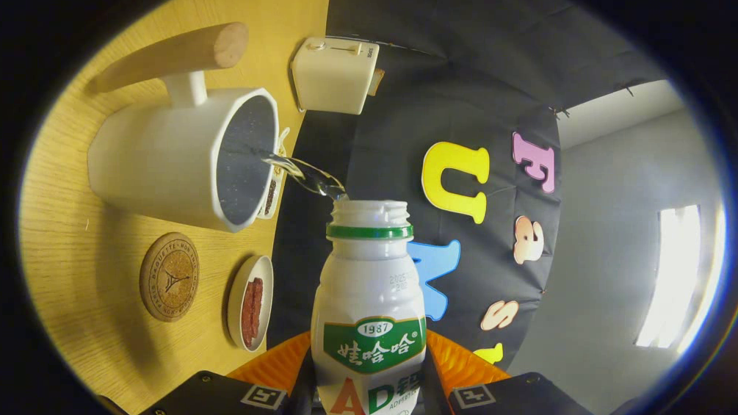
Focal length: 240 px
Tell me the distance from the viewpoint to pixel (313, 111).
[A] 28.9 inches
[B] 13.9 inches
[A]

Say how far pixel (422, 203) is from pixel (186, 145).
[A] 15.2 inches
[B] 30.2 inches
[B]

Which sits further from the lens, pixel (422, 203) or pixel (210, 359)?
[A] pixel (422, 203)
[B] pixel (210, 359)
[A]

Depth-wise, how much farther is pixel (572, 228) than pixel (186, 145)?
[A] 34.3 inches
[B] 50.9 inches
[A]

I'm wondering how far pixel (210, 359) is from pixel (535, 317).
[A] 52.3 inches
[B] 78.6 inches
[A]

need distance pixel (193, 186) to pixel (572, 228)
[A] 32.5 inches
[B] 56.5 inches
[B]

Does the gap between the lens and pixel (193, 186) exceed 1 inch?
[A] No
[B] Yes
[B]

